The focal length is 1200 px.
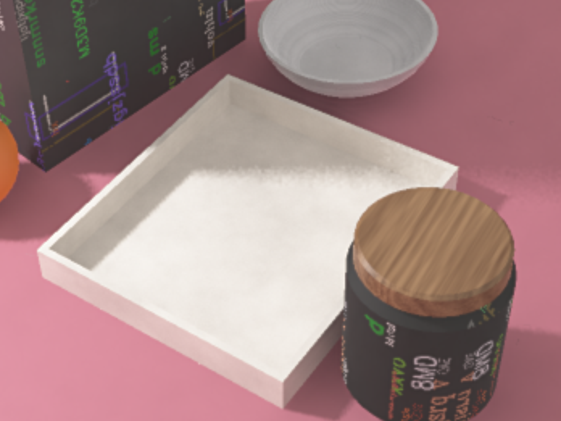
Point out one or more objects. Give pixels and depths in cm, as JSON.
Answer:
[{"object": "tray", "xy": [237, 233], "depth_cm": 71.8}, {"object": "jar", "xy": [426, 307], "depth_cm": 55.4}, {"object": "bowl", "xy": [347, 36], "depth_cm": 85.3}]

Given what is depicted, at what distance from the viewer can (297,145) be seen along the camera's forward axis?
0.773 meters

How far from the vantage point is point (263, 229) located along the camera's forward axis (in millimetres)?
720

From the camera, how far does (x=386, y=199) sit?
23.38 inches

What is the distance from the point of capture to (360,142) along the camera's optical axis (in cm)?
75.6

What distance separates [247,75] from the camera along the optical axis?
0.830 meters

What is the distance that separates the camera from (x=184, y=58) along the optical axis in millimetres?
814

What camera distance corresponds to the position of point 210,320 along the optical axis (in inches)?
26.36

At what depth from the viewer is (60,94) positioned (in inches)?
28.92

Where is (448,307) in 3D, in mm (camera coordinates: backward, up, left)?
(-553, -44, -76)

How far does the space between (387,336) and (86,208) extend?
22.0cm

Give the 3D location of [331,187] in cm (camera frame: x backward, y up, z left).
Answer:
(-74.5, 1.4, -3.1)
